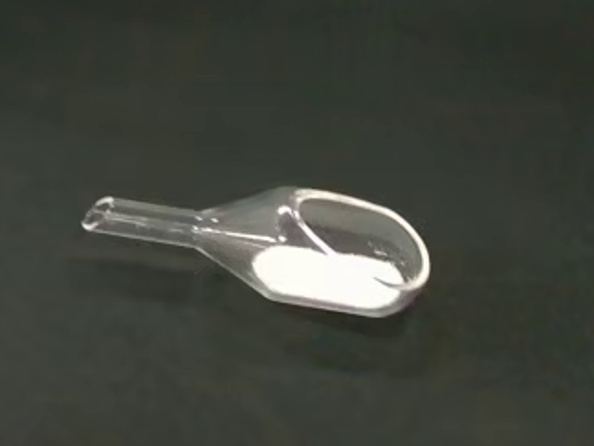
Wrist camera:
what is distance of the point at (319, 423) to the camera
Use centimeters. Round it. 32
What depth would a depth sensor at the camera report for the weighing funnel at (288, 248), in centimeters? Round it. 34
Need the farther of the point at (299, 41) and the point at (239, 340) from the camera. point at (299, 41)
